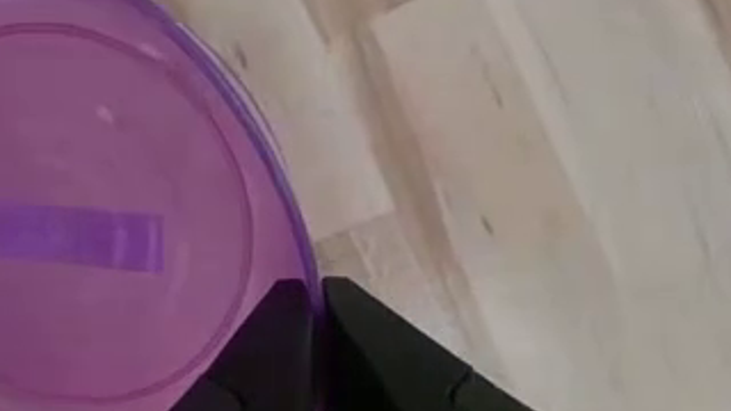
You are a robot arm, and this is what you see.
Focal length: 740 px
Tell me the distance from the viewpoint to point column 298, row 195.
A) 0.126 m B) 0.212 m
Answer: B
camera to point column 652, row 222 longer than camera to point column 129, row 359?
A) No B) Yes
Answer: B
What distance separates point column 90, row 343 from the camera?
A) 0.083 m B) 0.134 m C) 0.217 m D) 0.051 m
Answer: B
Depth check: which is nearer the camera, point column 92, row 195 or point column 357, row 58?
A) point column 92, row 195 B) point column 357, row 58
Answer: A
Give me the depth of point column 97, row 384.
A) 0.134 m B) 0.094 m
Answer: A
Taking depth into account, what's the distance between point column 92, row 195 and point column 129, row 359?
A) 0.054 m B) 0.031 m
Answer: B
dist point column 90, row 343 to point column 357, row 58?
A) 0.052 m B) 0.110 m
Answer: B
